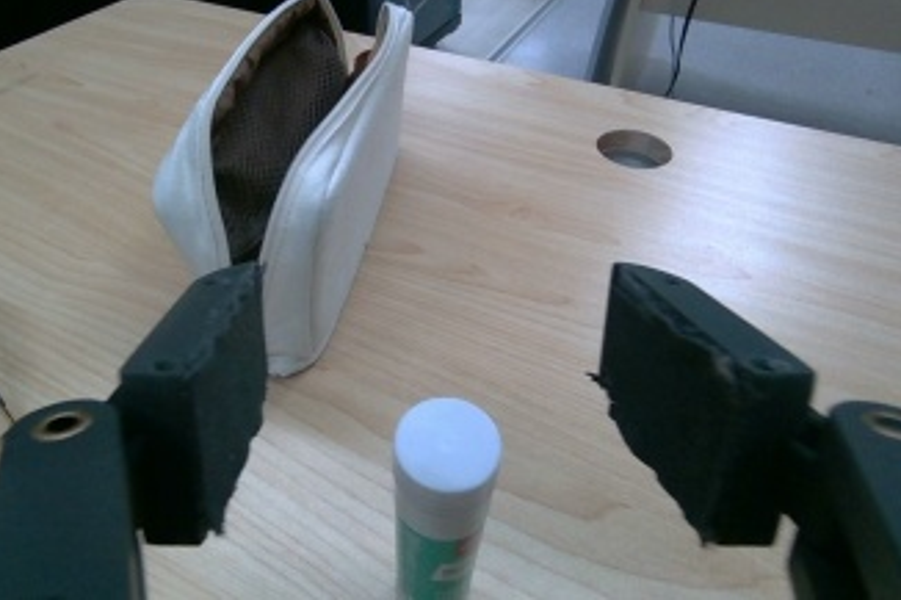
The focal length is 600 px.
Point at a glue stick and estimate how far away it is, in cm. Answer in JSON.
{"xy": [446, 432], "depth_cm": 14.5}
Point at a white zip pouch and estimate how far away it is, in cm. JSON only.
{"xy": [247, 205], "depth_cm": 25.0}
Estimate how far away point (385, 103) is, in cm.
29.3
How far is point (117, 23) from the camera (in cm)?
59.4
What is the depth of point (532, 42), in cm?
208.2
